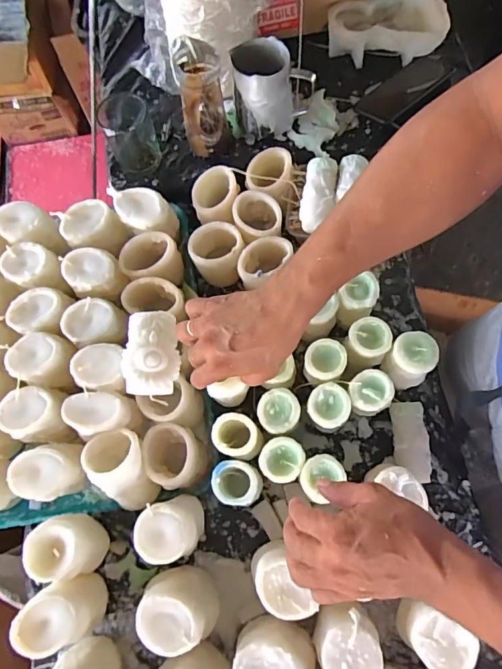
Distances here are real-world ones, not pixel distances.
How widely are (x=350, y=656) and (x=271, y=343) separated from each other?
321 mm

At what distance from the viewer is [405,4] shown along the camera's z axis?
71.5 cm

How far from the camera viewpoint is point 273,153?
635 millimetres

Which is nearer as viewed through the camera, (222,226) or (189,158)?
(222,226)

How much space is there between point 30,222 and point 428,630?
2.205 feet

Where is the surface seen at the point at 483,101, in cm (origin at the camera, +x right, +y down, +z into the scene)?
(17.3, -17.3, 32.6)

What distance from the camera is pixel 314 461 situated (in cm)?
50.0

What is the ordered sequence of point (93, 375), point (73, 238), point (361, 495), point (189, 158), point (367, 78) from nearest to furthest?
point (361, 495), point (93, 375), point (73, 238), point (189, 158), point (367, 78)

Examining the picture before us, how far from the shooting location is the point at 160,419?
1.777 ft

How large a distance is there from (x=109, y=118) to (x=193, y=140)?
14.2 cm

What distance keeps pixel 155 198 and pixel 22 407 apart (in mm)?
315

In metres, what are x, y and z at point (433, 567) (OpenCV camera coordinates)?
(0.138, 0.176, 0.332)

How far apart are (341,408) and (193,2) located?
0.56 meters

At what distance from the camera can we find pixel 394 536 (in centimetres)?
34.4

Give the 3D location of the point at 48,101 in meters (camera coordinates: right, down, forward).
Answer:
(-0.638, -0.736, 1.420)

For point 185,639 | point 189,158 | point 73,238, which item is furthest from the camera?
point 189,158

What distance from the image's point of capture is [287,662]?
43.9cm

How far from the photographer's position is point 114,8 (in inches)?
31.01

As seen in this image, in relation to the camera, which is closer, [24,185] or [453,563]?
[453,563]

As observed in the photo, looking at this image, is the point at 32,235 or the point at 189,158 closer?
the point at 32,235

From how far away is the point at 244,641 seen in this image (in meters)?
0.47

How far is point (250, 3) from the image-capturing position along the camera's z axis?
59.0 centimetres

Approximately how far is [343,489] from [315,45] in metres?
0.71
